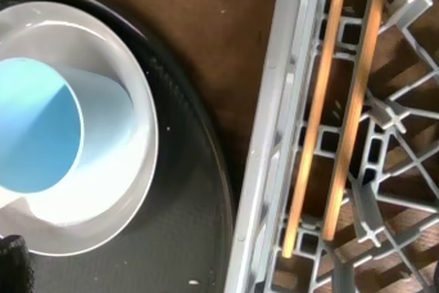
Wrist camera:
1. Report the distance the chopsticks at 367,46 lies ahead of the fingertips along the gripper's heading. [centimeters]
16.6
2. Which side would I find the chopsticks at 367,46 on relative to my fingers, left or right?
right
